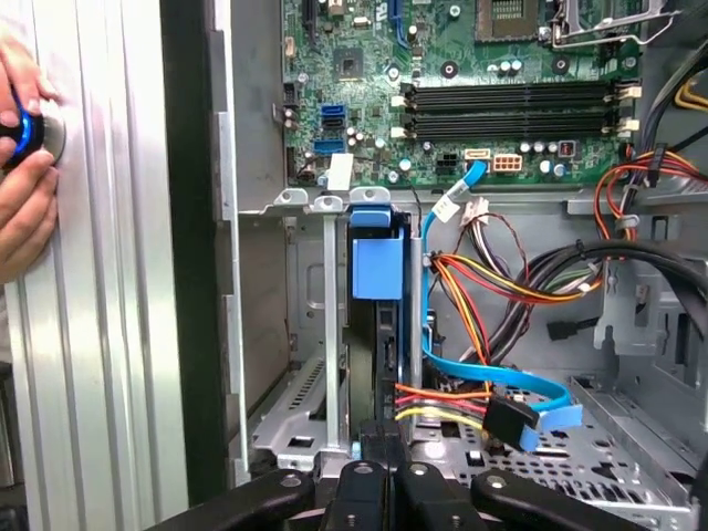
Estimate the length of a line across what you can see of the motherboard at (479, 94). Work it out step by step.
Physical size ~ 23.9 cm
Edges: (284, 94), (639, 94)
Size in the image = 639 - 284 = 355 px
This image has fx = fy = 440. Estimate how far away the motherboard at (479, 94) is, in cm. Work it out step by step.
Distance from the camera = focal length * physical size / size in the image = 440 * 23.9 / 355 = 29.6 cm
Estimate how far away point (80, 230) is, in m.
0.381
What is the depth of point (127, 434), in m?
0.401
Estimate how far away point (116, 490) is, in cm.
41.0
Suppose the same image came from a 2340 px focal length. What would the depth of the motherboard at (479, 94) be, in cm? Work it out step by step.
Distance from the camera = focal length * physical size / size in the image = 2340 * 23.9 / 355 = 157.5 cm
